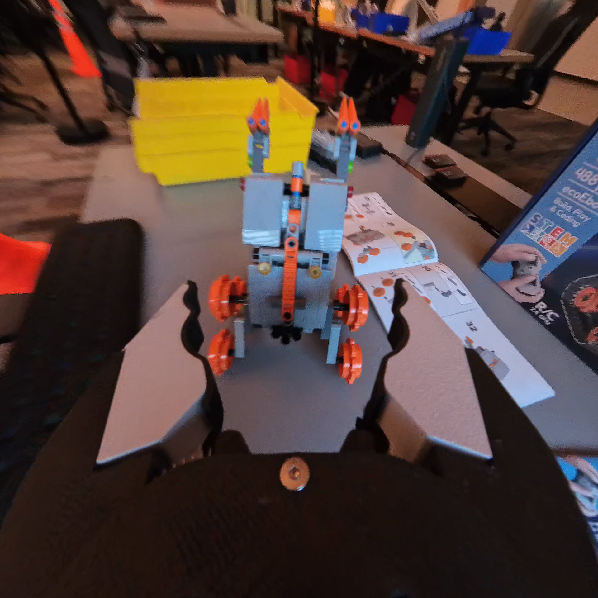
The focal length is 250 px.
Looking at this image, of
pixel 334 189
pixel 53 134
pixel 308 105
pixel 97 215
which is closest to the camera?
pixel 334 189

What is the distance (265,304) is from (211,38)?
1.577 meters

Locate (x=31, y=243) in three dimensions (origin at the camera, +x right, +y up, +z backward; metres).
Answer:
(-1.225, 0.256, -1.151)

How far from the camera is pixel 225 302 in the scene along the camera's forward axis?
0.199 meters

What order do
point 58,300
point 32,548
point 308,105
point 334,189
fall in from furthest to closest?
point 308,105 → point 58,300 → point 334,189 → point 32,548

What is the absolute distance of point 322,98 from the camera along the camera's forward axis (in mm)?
3225

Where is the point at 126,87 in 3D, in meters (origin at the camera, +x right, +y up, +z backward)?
(-1.052, 1.289, -1.530)

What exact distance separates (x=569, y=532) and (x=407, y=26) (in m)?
3.130

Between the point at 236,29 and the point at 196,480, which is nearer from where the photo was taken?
the point at 196,480

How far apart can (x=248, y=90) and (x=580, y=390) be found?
701 millimetres

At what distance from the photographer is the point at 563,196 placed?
0.790 ft

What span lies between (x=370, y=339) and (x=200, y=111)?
22.50 inches

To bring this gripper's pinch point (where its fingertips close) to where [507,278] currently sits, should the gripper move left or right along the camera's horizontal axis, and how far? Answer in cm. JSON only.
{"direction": "right", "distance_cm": 25.7}

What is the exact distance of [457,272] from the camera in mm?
333

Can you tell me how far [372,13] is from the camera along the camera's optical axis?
202.5 cm

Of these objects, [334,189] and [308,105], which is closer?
[334,189]

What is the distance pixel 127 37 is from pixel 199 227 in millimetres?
1341

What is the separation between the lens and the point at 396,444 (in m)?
0.069

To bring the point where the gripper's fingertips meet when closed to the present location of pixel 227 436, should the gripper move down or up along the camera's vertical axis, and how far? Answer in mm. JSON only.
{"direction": "down", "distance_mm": 46}

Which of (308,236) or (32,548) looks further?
(308,236)

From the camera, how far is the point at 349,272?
1.060 ft

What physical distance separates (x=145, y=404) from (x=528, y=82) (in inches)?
128.55

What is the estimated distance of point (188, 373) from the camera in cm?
7.7

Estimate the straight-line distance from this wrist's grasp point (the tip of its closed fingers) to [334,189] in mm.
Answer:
60

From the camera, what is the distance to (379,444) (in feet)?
0.657

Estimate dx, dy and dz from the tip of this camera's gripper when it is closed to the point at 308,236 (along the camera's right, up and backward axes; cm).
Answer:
(0.8, 2.7, -0.7)

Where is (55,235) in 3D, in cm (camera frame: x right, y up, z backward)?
(-29.6, 7.7, -30.6)
